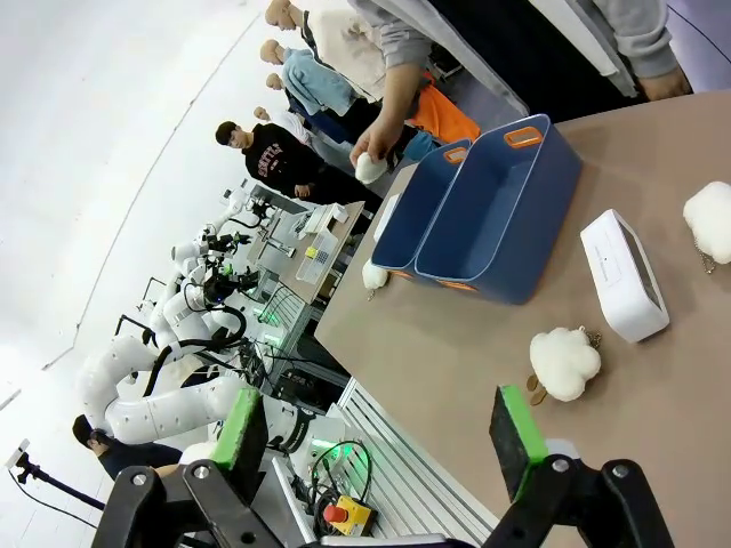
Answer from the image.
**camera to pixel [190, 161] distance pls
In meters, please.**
The camera is 4.506 m from pixel [190, 161].

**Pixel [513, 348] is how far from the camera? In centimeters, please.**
52.0 cm or so.

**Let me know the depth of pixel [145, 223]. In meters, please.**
Estimated at 4.462 m.

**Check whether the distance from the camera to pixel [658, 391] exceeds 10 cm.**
yes

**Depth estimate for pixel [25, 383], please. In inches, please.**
Around 132.3 in.

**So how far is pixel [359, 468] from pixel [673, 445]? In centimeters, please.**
approx 79.6 cm

